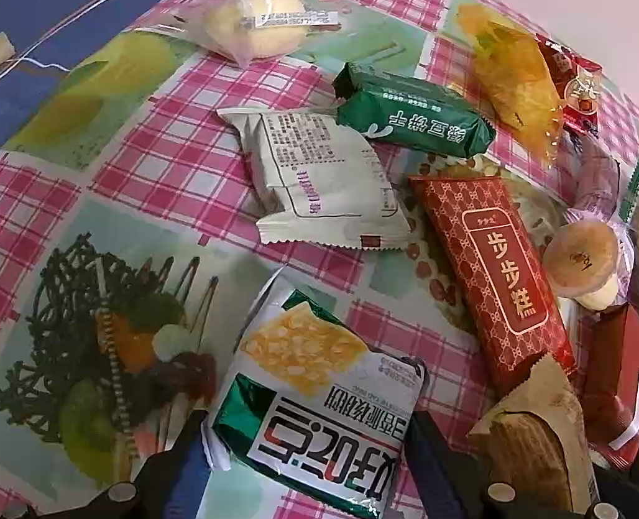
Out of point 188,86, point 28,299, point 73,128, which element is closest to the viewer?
point 28,299

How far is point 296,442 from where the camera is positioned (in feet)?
0.31

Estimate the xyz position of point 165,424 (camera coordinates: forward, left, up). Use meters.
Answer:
(0.113, 0.052, -0.055)

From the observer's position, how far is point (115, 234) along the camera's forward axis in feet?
0.45

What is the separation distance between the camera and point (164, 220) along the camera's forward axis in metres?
0.14

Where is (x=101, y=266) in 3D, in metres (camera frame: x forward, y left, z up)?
(0.131, 0.084, 0.000)

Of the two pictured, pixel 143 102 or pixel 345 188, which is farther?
pixel 143 102

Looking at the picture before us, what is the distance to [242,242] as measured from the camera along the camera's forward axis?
0.15 m

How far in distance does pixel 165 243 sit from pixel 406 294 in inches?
3.88

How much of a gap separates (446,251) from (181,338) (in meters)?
0.11

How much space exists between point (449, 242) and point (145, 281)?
12.4 centimetres

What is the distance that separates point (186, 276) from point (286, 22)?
0.13 meters

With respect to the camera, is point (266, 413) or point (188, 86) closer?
point (266, 413)

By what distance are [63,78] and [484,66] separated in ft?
0.87

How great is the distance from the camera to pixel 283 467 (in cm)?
9.0

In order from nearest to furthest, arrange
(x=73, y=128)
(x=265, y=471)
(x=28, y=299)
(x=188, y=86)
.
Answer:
(x=265, y=471), (x=28, y=299), (x=73, y=128), (x=188, y=86)

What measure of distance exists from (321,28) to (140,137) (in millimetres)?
148

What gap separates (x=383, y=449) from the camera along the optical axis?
3.86 inches

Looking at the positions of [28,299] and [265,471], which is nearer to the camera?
[265,471]

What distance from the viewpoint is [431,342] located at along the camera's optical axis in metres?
0.15

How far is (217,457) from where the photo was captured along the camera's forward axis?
9.7 cm

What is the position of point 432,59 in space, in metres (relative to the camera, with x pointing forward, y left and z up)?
(0.242, -0.081, 0.148)

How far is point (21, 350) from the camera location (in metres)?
0.11
